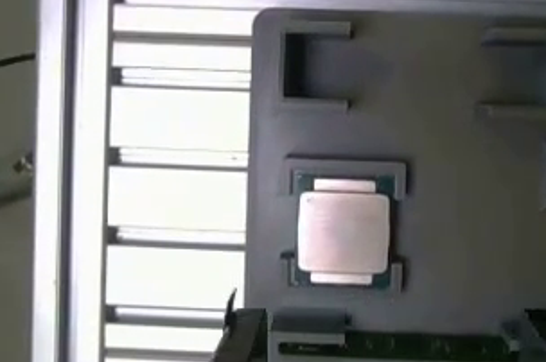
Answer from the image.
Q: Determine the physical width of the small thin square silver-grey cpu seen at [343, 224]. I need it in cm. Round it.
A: Around 4 centimeters, I'd say.
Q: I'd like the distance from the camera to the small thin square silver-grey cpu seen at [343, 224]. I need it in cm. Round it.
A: That's 33 centimeters.
